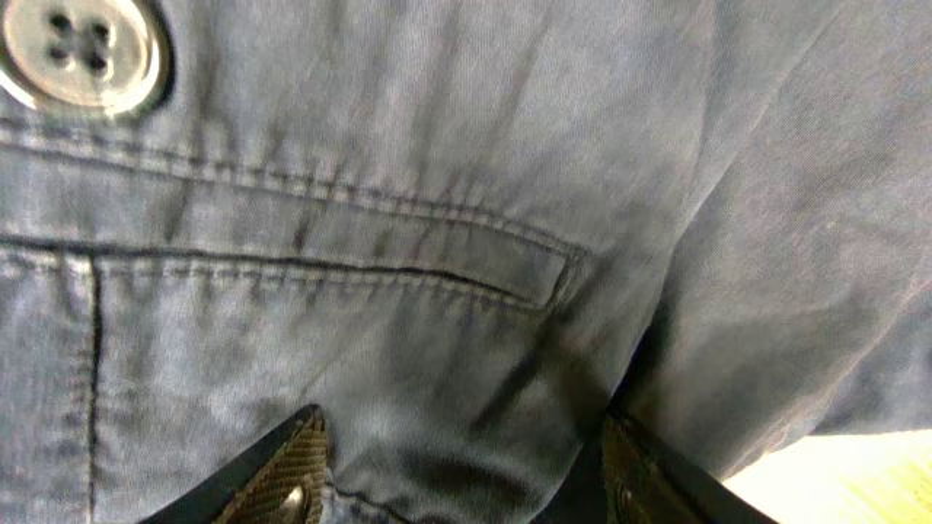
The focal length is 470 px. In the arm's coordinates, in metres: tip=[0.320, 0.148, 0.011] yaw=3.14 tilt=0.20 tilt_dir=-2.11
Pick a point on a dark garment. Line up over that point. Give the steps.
Dark garment: at (434, 191)
Spot straight below the gripper: (461, 423)
Gap right in the picture ≈ -0.005 m
Gap up in the picture ≈ 0.049 m
Picture right, in the arm's axes = (cos(yaw), sin(yaw)) = (cos(3.14), sin(3.14)) = (-1.000, 0.002)
Picture up, in the arm's axes = (-sin(yaw), cos(yaw)) = (-0.002, -1.000)
Move = gap right × picture right + gap up × picture up = -0.005 × (-1.000, 0.002) + 0.049 × (-0.002, -1.000) = (0.005, -0.049) m
New position = tip + move = (0.320, 0.148) + (0.005, -0.049) = (0.325, 0.099) m
Length of the move = √(0.005² + (-0.049)²) = 0.049 m
Lined up already (within 0.02 m)? 0.049 ≥ 0.02, so no
